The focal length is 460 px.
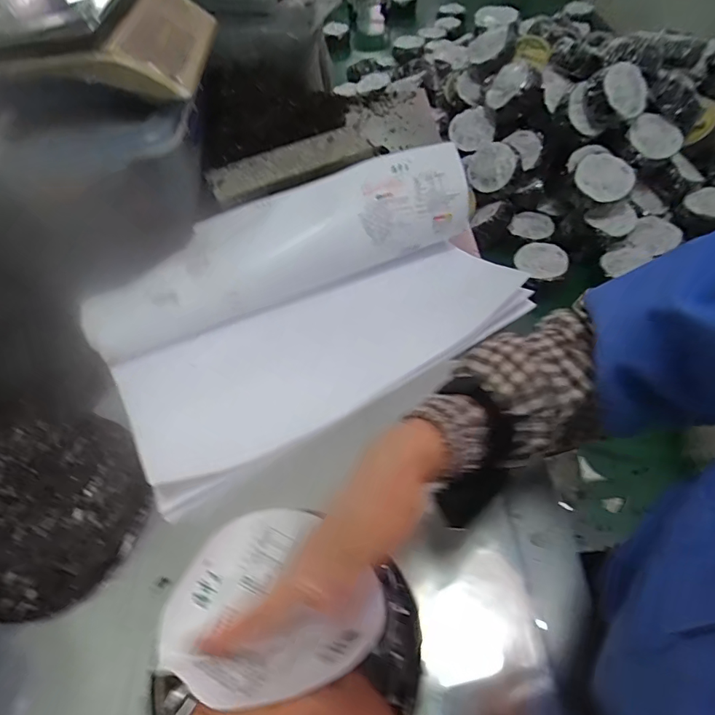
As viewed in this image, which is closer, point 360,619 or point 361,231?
point 360,619

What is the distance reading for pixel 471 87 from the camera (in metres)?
1.737

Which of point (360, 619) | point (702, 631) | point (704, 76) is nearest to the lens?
point (702, 631)

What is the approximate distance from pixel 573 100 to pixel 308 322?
131.7 centimetres

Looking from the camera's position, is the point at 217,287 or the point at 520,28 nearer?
the point at 217,287

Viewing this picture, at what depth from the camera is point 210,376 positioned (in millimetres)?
591

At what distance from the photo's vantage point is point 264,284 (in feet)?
1.994

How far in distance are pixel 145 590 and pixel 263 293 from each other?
0.358 meters

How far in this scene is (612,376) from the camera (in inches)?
11.91

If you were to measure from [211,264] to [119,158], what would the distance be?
0.258m

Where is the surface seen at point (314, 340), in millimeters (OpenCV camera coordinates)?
(-57, -23, 606)

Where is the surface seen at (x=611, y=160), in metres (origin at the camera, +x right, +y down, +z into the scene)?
(0.743, -0.576, 1.348)

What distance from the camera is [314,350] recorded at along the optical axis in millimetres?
607

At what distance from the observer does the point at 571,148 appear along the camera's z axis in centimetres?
147.0

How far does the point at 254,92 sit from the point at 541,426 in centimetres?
83.3

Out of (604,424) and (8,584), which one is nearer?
(604,424)

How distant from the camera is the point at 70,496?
1.564 feet

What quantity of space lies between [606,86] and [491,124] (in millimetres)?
388

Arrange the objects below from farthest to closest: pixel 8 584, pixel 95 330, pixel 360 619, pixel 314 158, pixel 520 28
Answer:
pixel 520 28, pixel 314 158, pixel 95 330, pixel 8 584, pixel 360 619

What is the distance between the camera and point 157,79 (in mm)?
649

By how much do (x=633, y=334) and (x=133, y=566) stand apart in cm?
47.7

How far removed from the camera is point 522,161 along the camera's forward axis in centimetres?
147.9

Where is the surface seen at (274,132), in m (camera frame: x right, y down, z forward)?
(-0.157, -0.423, 0.867)
